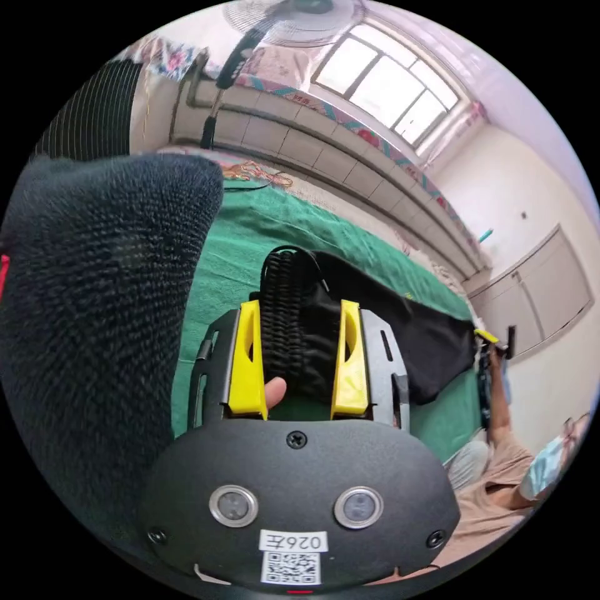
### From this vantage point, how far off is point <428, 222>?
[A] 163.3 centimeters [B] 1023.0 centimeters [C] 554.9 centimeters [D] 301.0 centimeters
A

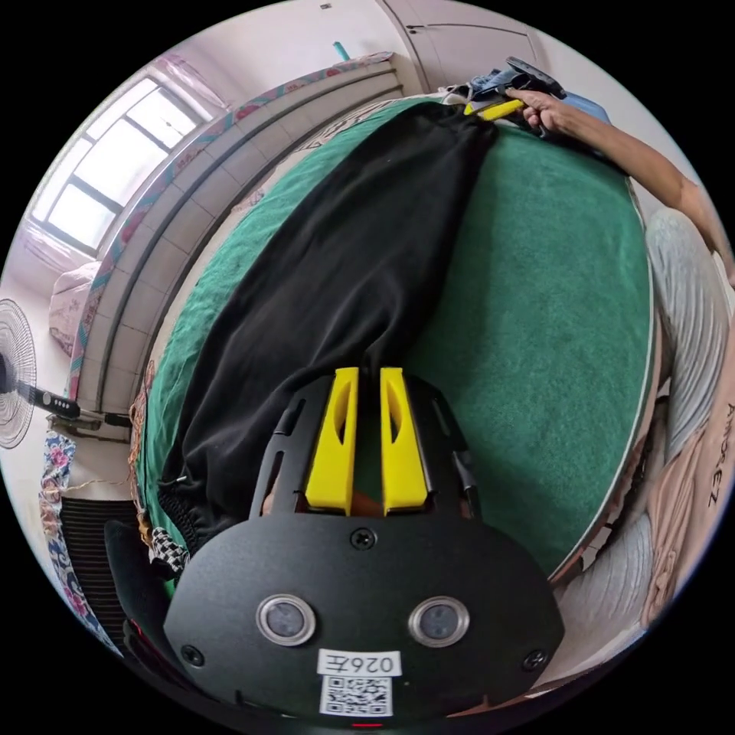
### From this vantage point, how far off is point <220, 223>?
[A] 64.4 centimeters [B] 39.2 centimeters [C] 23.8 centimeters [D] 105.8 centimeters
D

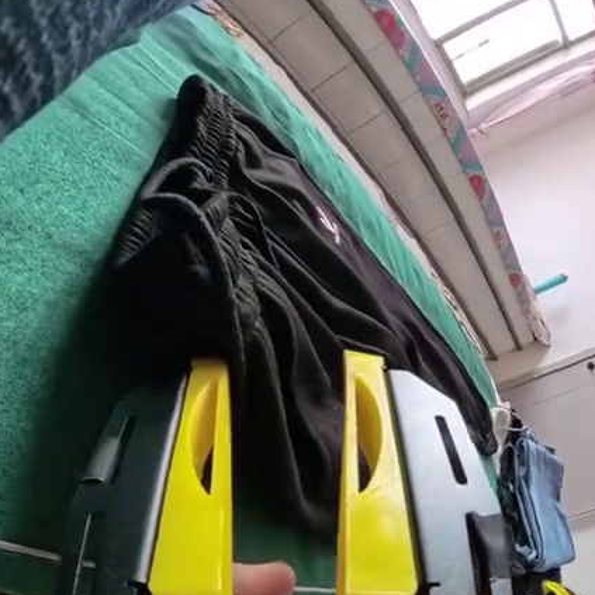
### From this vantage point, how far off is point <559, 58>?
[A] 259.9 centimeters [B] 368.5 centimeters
B

